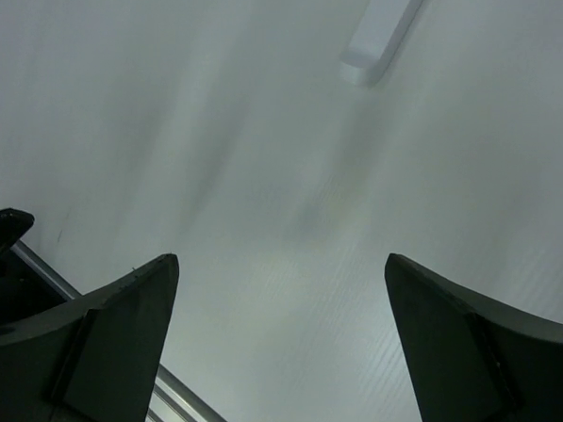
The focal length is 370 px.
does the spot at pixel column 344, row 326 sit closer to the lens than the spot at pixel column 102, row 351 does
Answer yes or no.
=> No
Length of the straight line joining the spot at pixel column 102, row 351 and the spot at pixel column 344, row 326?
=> 234 mm
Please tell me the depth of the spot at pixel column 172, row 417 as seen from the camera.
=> 371 mm
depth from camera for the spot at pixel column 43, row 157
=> 450 mm
